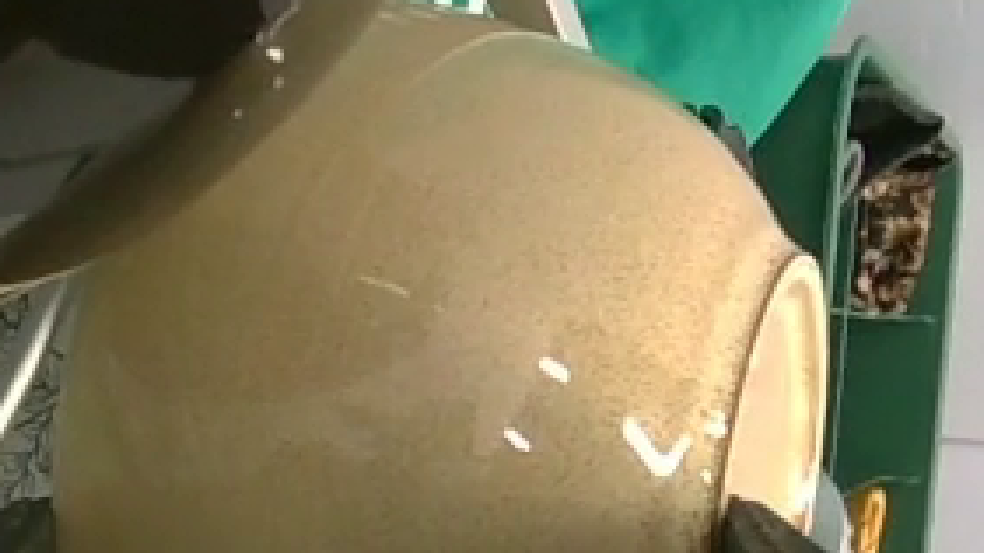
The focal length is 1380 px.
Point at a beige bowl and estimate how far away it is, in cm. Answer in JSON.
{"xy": [414, 411], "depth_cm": 12.2}
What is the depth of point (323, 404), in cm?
12.2
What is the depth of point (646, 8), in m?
0.288
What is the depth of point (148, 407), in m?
0.125
